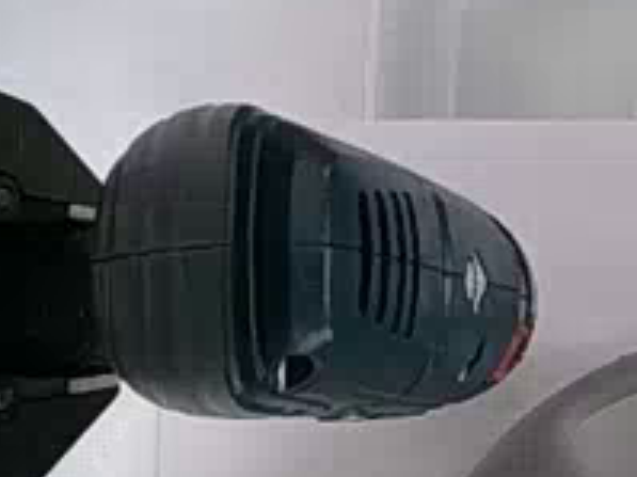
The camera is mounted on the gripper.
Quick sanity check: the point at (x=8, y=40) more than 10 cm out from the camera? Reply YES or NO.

YES

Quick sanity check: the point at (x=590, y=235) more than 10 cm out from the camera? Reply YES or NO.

YES

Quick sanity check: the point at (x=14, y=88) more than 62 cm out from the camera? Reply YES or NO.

NO

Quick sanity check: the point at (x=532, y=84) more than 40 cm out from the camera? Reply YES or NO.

YES

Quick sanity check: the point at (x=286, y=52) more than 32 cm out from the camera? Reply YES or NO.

YES

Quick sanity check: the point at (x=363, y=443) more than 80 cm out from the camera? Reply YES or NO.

NO

